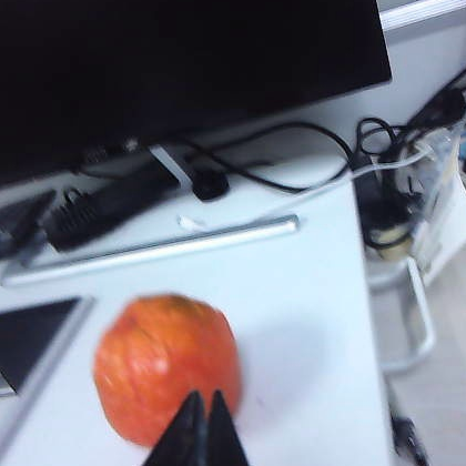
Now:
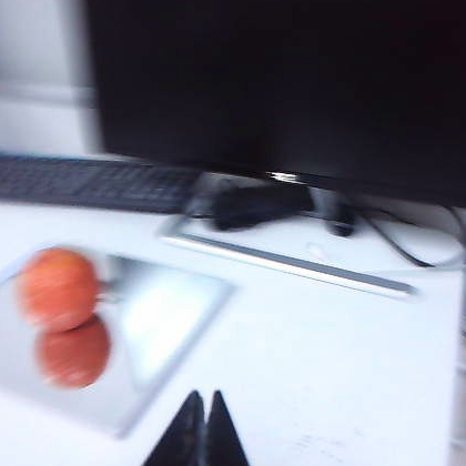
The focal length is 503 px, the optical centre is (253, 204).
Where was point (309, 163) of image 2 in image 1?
[135, 124]
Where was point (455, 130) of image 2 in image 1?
[268, 16]
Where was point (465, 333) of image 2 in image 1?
[371, 243]
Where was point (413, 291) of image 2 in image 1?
[300, 220]
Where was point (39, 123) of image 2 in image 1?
out of view
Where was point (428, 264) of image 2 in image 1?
[310, 188]
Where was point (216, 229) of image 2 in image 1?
[71, 246]
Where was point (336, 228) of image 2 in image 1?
[206, 193]
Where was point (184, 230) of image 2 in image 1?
[33, 263]
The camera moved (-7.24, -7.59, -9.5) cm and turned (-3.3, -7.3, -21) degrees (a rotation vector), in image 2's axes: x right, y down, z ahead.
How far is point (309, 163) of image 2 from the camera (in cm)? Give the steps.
Match in image 1: (135, 124)
Lens distortion: small
Without the rotation = (135, 124) rotated by (3.3, 7.3, 21) degrees = (240, 71)
Shift in y = 71 - 163 = -92 px
Pixels from centre = 71 - 204 = -133 px
Depth = (focal length · move down - pixels from centre · move ahead) / shift = (503 · (-7.59) - (-133) · (-9.5)) / (-92) = (-3817.77 - 1263.5) / (-92) = -5081.27 / (-92) = 55.2 cm
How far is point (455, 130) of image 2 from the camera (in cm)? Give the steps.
Match in image 1: (268, 16)
Lens distortion: small
Without the rotation = (268, 16) rotated by (3.3, 7.3, 21) degrees = (408, 9)
Shift in y = 9 - 130 = -121 px
Pixels from centre = 9 - 204 = -195 px
Depth = (focal length · move down - pixels from centre · move ahead) / shift = (503 · (-7.59) - (-195) · (-9.5)) / (-121) = (-3817.77 - 1852.5) / (-121) = -5670.27 / (-121) = 46.9 cm
